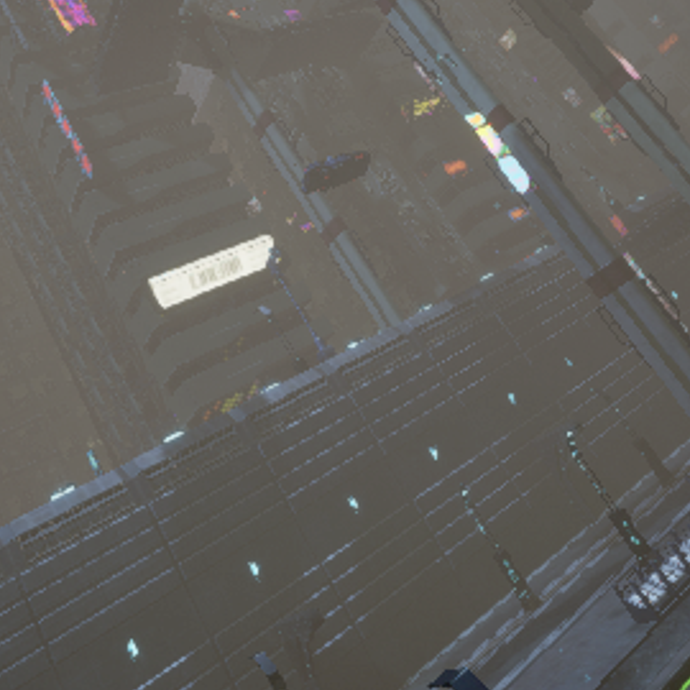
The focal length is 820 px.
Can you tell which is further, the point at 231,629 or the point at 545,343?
the point at 545,343

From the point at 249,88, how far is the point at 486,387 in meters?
24.9

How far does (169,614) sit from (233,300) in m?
26.2

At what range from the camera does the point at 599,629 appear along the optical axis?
3147 cm

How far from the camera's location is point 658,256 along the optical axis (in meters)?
59.9

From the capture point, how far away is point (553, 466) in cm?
4776

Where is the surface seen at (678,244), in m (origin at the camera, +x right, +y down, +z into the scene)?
(23.86, -7.90, 61.51)

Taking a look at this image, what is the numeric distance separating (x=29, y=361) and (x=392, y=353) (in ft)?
148

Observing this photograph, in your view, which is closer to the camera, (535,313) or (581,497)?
(581,497)

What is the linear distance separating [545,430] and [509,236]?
24.1 meters

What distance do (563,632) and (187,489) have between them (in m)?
16.4

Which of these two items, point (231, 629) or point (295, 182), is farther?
point (295, 182)

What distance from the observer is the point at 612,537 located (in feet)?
139

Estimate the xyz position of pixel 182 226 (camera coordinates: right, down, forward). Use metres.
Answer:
(-11.99, -8.92, 58.58)

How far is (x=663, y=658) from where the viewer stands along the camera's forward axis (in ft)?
91.9

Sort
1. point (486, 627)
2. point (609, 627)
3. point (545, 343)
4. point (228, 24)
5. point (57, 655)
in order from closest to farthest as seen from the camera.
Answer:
point (609, 627), point (57, 655), point (486, 627), point (545, 343), point (228, 24)

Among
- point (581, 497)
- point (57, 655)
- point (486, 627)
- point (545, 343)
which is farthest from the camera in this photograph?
point (545, 343)

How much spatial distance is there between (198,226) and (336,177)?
58.8 feet

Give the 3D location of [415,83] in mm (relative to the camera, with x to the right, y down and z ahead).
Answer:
(6296, -23858, 71497)

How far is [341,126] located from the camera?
67725 millimetres

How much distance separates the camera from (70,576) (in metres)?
35.3

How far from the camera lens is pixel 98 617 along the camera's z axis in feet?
116

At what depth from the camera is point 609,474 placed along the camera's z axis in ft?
165
